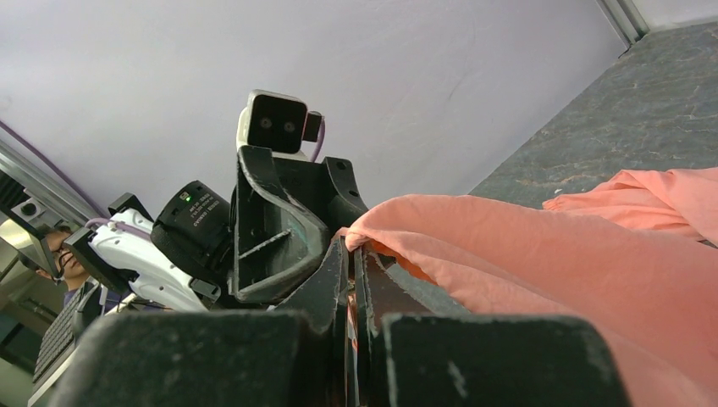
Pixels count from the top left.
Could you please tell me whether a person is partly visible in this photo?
Yes, at the left edge.
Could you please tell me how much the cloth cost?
I'm sorry, but the photo doesn't show what the cloth cost.
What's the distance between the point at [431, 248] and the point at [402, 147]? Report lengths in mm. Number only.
610
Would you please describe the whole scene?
A dark gripper in the foreground holds a fold of peach-orange cloth above a grey surface. Another robot arm with a black gripper and a small camera is beside it, in front of a pale wall. Part of a person wearing glasses can be seen at the far left.
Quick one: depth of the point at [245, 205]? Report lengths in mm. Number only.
225
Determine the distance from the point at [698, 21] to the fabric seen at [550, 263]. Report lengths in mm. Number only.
625
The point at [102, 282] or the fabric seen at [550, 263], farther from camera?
point at [102, 282]
